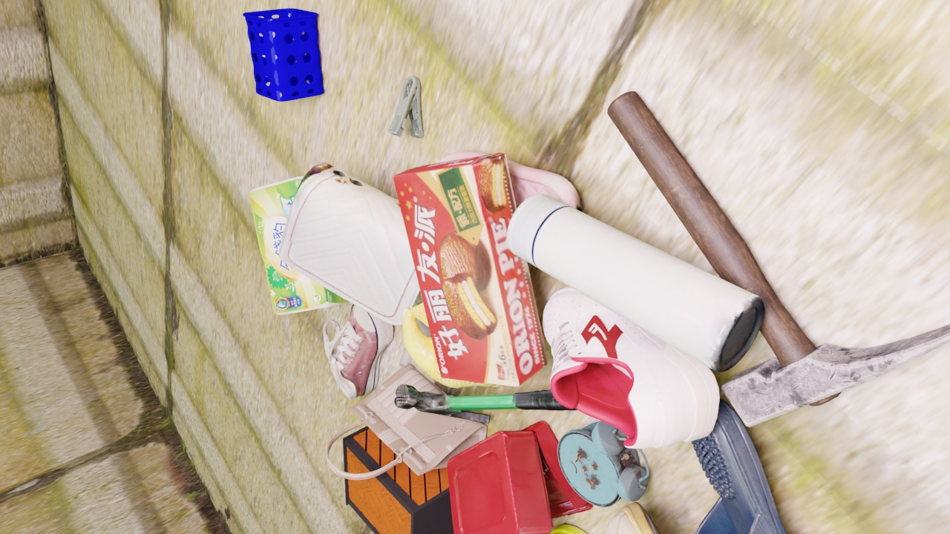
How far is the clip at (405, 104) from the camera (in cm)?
84.1
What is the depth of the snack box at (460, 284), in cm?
72.1
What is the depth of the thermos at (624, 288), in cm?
58.5
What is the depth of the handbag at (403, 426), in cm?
95.4
